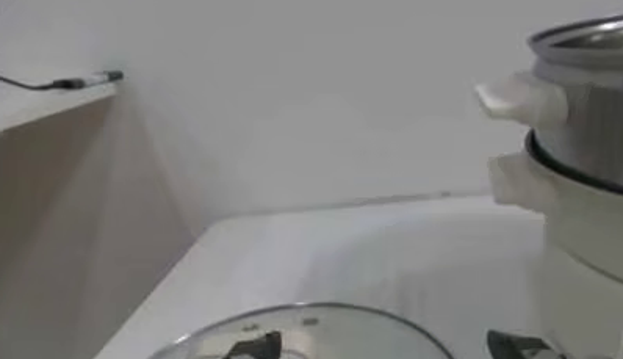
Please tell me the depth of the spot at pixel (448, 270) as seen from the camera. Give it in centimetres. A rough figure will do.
~50 cm
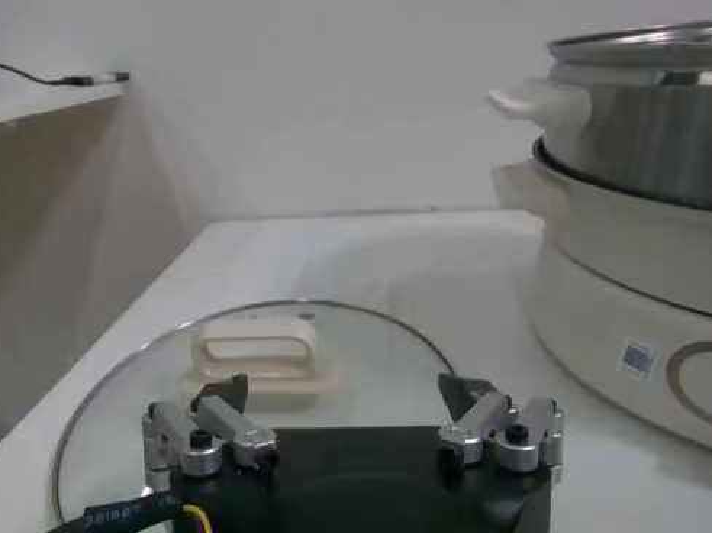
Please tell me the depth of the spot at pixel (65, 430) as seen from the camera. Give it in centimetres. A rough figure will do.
~32 cm
